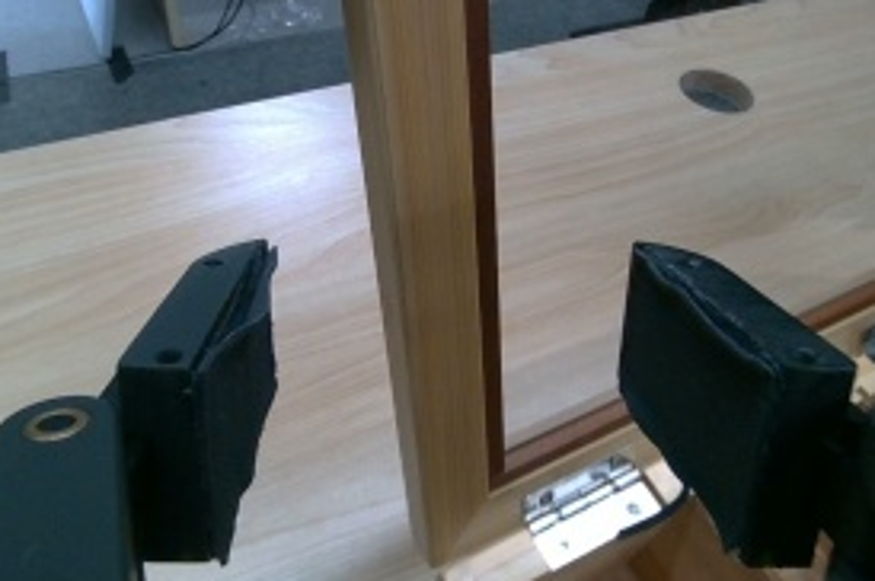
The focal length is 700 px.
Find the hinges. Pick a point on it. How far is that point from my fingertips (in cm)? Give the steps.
Where the fingertips would meet: pixel (448, 301), depth ~ 11.4 cm
Hinges: pixel (582, 499), depth ~ 19.1 cm
Forward = object depth - fingertip depth = 19.1 - 11.4 = 7.7 cm
Right of the fingertips ~ 4.4 cm
Down from the fingertips ~ 6.0 cm
Total distance = sqrt(forward**2 + right**2 + down**2) = sqrt(7.7**2 + 4.4**2 + 6.0**2) = 10.7 cm
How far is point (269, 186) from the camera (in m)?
0.37
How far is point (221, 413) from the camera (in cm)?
7.3
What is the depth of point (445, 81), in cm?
12.8
